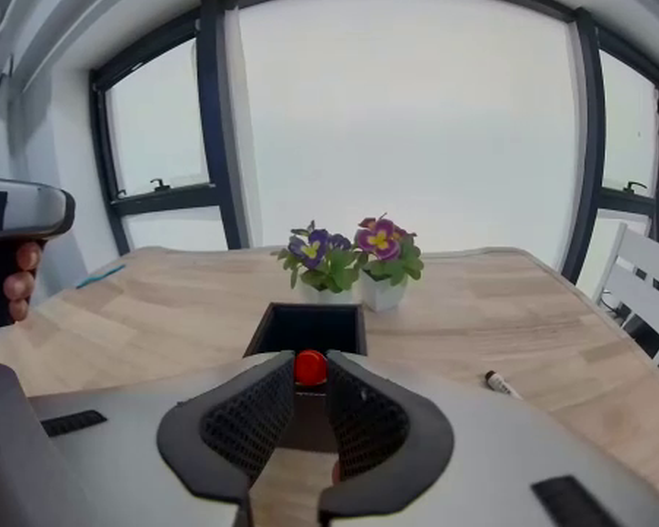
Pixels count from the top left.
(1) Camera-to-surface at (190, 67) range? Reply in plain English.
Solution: 25.4in, roughly.
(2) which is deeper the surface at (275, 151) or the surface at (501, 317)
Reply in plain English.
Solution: The surface at (275, 151).
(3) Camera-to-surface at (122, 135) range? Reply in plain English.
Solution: 32.2in from the camera.
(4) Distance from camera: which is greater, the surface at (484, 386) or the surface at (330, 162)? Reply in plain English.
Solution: The surface at (330, 162), it's more distant.
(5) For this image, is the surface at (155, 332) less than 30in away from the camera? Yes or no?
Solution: Yes.
